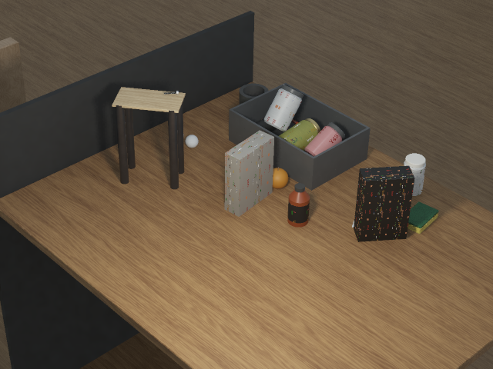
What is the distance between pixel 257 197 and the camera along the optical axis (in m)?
3.079

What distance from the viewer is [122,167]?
10.254 ft

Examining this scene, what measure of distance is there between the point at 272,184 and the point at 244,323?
586 millimetres

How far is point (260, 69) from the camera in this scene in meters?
5.574

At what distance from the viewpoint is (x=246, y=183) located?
117.81 inches

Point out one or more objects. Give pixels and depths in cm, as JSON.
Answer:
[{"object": "bottle", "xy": [298, 206], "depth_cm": 295.5}, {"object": "box", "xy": [249, 173], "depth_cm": 298.4}]

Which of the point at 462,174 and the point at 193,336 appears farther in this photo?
the point at 462,174

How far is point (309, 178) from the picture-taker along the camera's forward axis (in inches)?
123.44

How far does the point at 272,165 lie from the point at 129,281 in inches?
23.06

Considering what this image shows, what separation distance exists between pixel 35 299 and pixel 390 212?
127.0 centimetres

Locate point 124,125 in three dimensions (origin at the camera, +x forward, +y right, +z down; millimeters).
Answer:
(3042, -365, -176)

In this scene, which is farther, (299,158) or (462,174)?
(462,174)

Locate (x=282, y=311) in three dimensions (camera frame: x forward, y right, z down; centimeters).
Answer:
(270.5, 9.5, 33.9)

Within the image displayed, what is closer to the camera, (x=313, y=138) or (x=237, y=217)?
(x=237, y=217)

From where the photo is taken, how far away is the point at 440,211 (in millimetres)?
3077

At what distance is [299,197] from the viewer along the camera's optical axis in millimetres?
2948

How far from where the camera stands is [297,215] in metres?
2.975

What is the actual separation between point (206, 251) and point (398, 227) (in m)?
0.560
